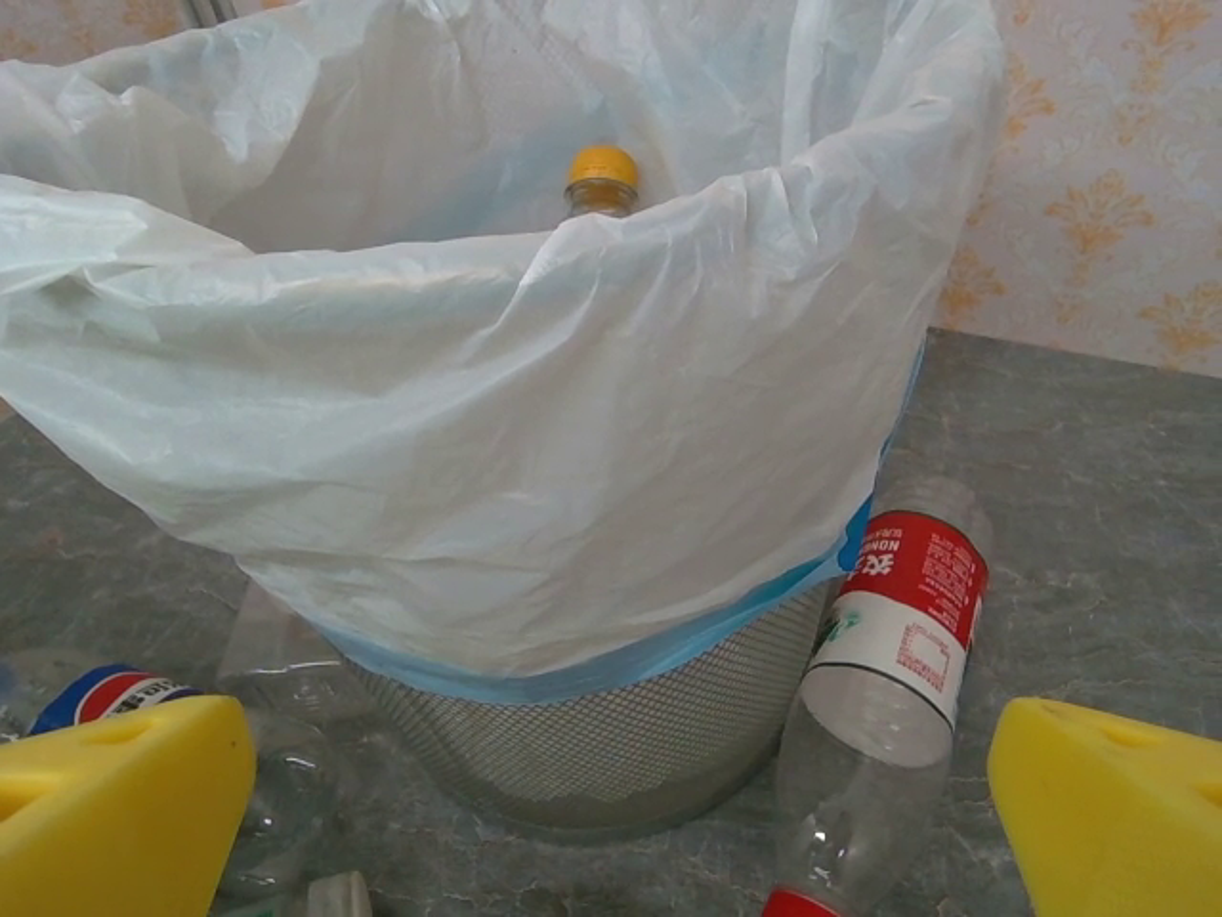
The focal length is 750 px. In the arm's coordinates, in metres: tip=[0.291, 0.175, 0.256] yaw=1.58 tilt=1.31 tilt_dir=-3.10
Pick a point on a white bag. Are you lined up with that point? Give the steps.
White bag: pixel (516, 444)
Going straight down, the gripper lands: below the picture
Error right in the picture ≈ -0.017 m
Error up in the picture ≈ 0.050 m
Picture right, in the arm's axes = (cos(yaw), sin(yaw)) = (cos(1.58), sin(1.58)) = (-0.009, 1.000)
Picture up, in the arm's axes = (-sin(yaw), cos(yaw)) = (-1.000, -0.009)
Move = error right × picture right + error up × picture up = -0.017 × (-0.009, 1.000) + 0.050 × (-1.000, -0.009) = (-0.050, -0.017) m
Target = tip + move = (0.291, 0.175) + (-0.050, -0.017) = (0.241, 0.158) m
Length of the move = √((-0.050)² + (-0.017)²) = 0.053 m
Lined up (within 0.02 m)? 0.053 ≥ 0.02, so no
